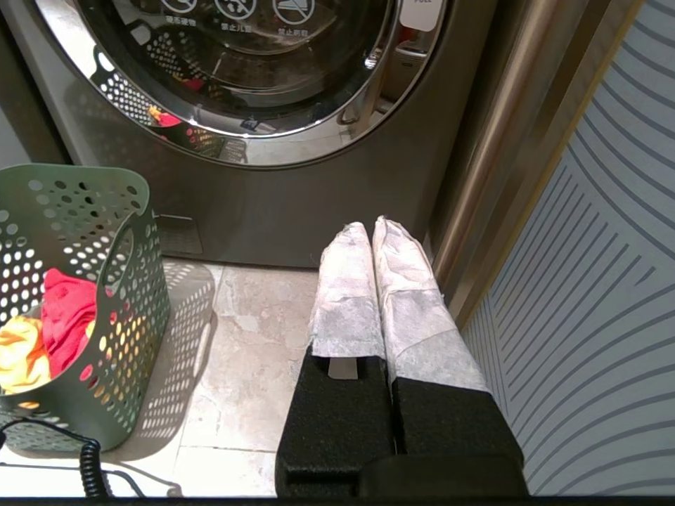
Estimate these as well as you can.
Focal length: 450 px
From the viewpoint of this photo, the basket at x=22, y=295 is 757 millimetres away.
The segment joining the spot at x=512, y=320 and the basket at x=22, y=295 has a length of 776 millimetres.
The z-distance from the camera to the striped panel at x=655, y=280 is 240 millimetres.
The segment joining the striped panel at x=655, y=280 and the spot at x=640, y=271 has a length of 8 millimetres.
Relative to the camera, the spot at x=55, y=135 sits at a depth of 794 millimetres.
